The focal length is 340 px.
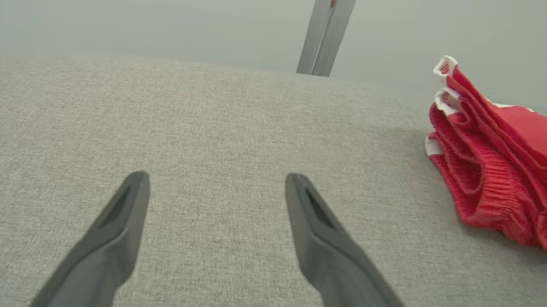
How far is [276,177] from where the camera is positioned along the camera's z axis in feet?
0.840

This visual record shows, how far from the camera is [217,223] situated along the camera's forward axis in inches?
8.26

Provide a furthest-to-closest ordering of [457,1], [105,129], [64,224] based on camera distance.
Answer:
[457,1] > [105,129] > [64,224]

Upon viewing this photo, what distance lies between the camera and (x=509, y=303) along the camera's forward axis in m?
0.217

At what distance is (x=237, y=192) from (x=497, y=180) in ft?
0.541

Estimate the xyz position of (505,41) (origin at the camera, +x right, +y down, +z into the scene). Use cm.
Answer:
(48.0, -23.4, 79.7)

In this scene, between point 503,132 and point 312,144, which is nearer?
point 503,132

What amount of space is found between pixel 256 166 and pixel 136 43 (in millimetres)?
571

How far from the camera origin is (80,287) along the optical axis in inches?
2.37

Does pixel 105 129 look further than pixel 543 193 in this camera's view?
Yes

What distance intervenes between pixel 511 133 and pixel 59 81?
38.5cm

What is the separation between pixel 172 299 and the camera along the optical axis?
167 millimetres

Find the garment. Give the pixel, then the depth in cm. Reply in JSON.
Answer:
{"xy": [518, 184], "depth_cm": 23.9}

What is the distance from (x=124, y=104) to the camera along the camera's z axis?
0.296 m

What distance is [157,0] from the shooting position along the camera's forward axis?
2.131ft

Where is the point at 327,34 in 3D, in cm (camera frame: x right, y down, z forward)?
(11.0, -24.8, 73.7)

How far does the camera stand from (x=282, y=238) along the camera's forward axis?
21.4 centimetres

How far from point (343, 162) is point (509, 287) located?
0.432 feet
